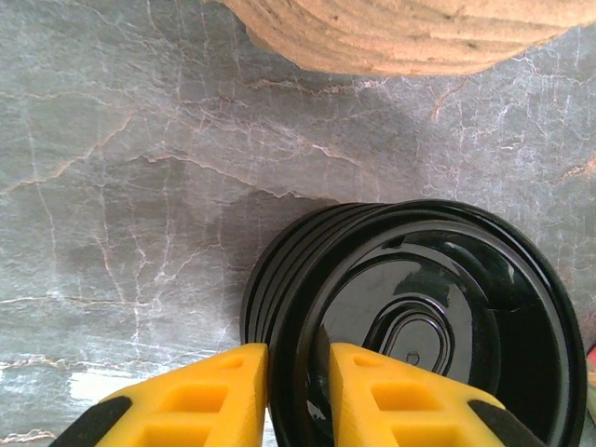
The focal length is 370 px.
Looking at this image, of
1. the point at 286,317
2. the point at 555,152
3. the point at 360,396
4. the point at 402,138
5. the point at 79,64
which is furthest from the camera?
the point at 555,152

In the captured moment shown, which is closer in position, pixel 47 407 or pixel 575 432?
pixel 575 432

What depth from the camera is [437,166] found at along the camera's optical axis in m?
0.176

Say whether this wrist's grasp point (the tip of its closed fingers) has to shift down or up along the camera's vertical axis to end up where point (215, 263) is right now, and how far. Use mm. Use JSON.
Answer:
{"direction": "up", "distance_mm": 20}

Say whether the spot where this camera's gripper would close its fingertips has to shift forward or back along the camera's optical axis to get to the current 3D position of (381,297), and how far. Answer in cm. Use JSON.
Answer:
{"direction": "forward", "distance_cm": 1.9}

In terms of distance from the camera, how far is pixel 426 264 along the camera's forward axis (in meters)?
0.115

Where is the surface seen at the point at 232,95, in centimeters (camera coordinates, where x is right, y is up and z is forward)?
(-2.3, 4.8, 13.7)

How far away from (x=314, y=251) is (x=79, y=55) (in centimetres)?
9.9

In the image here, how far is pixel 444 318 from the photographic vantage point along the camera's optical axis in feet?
0.390

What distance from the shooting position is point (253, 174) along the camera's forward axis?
0.143 meters

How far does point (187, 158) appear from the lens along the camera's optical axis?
134 mm

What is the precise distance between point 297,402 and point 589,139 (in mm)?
235

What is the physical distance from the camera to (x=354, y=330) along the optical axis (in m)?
0.111

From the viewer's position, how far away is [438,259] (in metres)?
0.115

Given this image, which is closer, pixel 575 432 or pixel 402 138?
pixel 575 432

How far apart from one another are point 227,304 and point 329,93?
95mm

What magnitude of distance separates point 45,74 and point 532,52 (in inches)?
8.73

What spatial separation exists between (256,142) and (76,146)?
0.062m

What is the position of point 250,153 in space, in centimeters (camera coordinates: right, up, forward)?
(-1.6, 2.8, 14.2)

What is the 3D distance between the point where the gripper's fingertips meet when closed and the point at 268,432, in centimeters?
8.6

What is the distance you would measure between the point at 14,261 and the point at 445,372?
0.145m

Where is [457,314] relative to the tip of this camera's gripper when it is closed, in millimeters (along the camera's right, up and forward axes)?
(53, 5, 26)

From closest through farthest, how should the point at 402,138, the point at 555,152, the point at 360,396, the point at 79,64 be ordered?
the point at 360,396
the point at 79,64
the point at 402,138
the point at 555,152

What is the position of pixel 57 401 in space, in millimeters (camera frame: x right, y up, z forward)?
(-83, -62, 127)

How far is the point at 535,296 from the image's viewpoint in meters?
0.103

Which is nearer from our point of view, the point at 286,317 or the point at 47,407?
the point at 286,317

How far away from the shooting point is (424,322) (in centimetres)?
11.7
